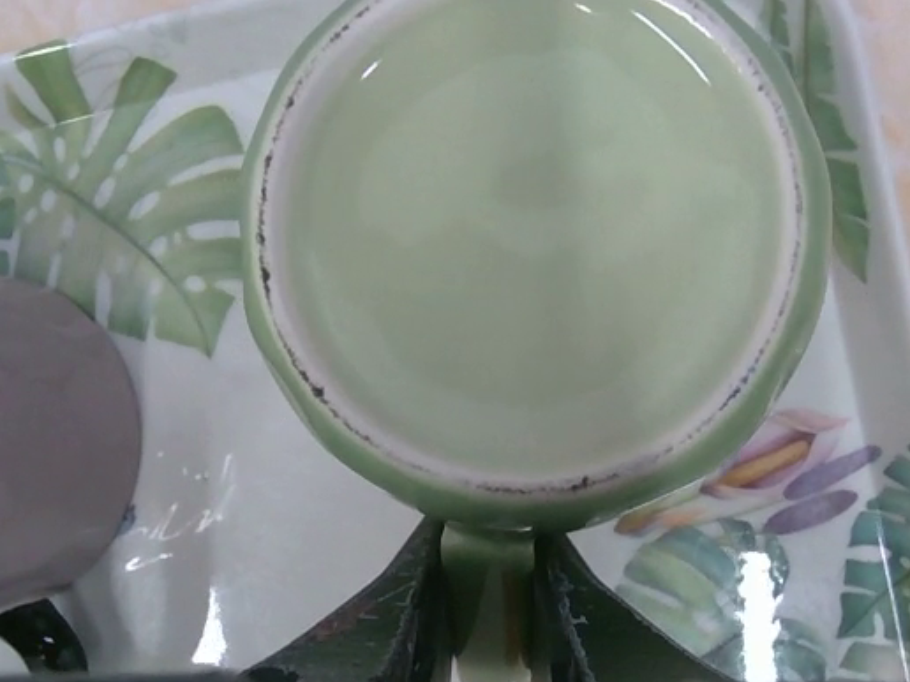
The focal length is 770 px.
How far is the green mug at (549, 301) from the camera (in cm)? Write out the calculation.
Real size ≈ 7.5 cm
Endpoints: (293, 58), (720, 463)
Size in pixels = √((720 − 293)² + (463 − 58)²) = 589 px
Depth = focal length × real size / size in pixels = 770 × 7.5 / 589 = 9.8 cm
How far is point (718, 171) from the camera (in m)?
0.095
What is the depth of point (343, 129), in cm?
9.7
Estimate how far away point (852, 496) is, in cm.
18.1
